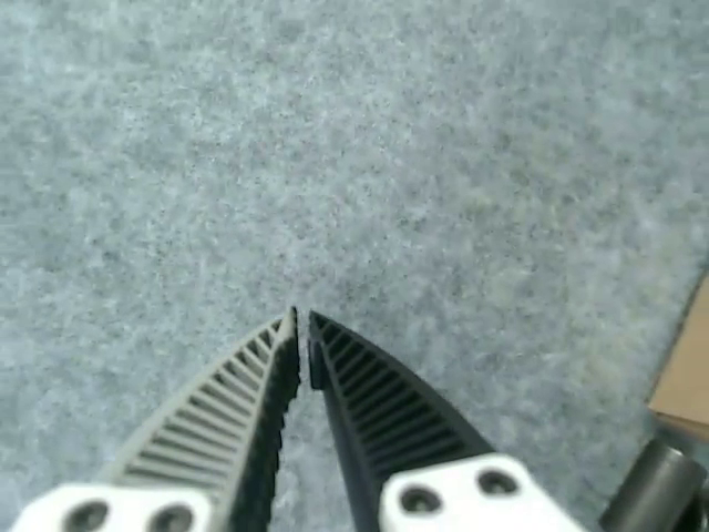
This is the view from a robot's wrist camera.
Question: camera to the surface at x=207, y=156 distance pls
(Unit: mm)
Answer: 152 millimetres

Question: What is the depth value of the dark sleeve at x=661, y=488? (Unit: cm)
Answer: 14.8 centimetres

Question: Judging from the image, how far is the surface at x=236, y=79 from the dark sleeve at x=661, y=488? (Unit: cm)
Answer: 17.8 centimetres

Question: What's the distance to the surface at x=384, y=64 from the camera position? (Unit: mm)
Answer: 160 millimetres

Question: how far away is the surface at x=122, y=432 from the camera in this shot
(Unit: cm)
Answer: 14.5 centimetres

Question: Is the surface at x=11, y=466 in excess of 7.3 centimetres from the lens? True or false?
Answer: true

